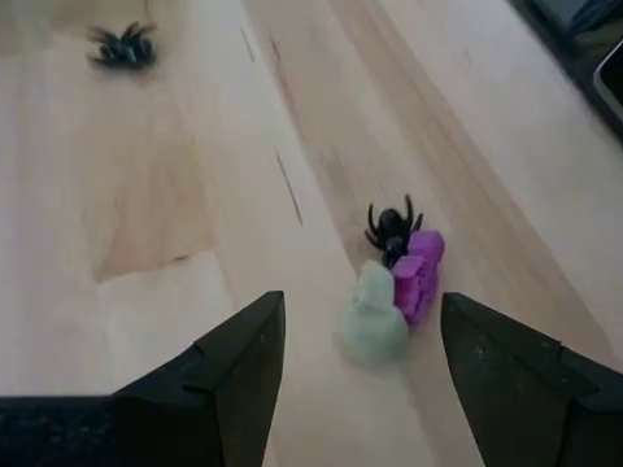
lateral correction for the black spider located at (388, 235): right
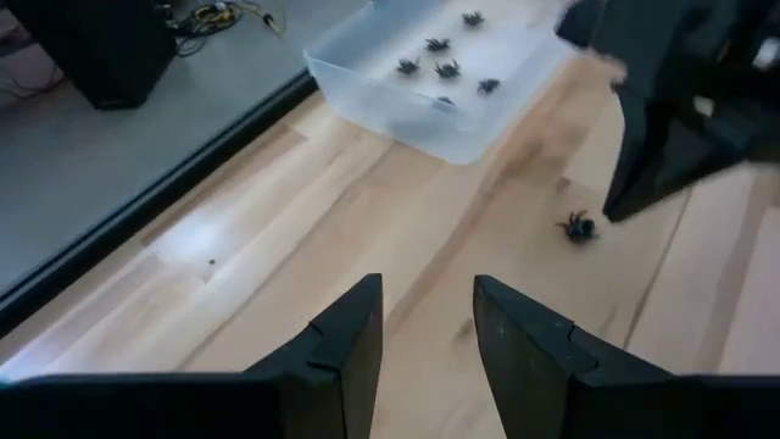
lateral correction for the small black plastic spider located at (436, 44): right
